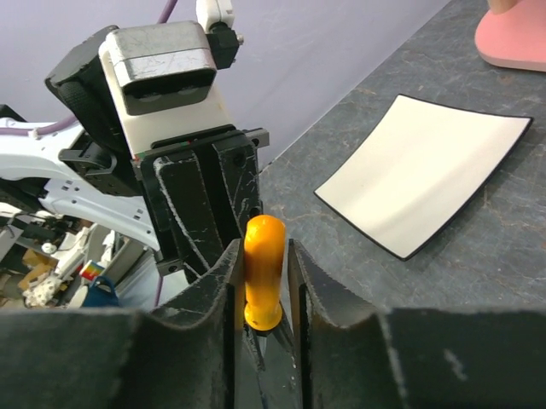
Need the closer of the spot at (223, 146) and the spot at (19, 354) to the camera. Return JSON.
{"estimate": "spot at (19, 354)"}
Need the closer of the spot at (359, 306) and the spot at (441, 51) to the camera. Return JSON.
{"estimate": "spot at (359, 306)"}
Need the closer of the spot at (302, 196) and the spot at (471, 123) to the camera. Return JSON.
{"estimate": "spot at (471, 123)"}
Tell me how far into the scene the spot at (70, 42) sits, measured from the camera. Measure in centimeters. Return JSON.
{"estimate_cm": 55.9}
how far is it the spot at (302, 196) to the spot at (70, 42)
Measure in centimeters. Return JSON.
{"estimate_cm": 47.6}
